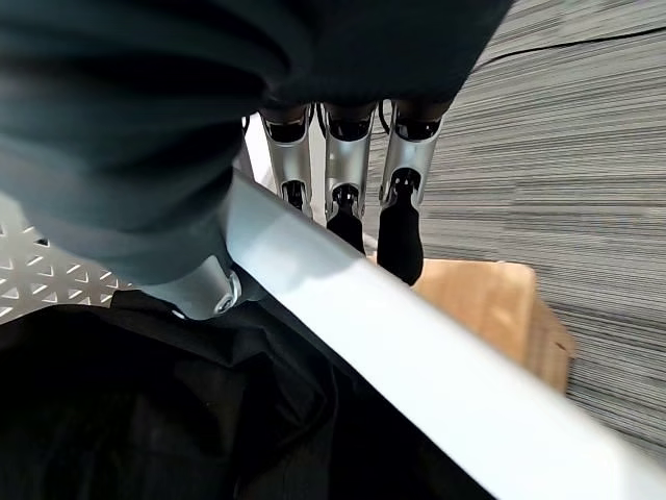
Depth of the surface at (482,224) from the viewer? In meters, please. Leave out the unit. 0.820
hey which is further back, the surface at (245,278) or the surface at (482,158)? surface at (482,158)
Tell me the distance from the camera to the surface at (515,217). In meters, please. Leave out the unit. 0.768
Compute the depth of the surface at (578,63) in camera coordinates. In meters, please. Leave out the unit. 0.773
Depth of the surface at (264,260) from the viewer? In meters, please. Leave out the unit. 0.096
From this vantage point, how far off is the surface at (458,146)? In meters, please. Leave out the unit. 0.937
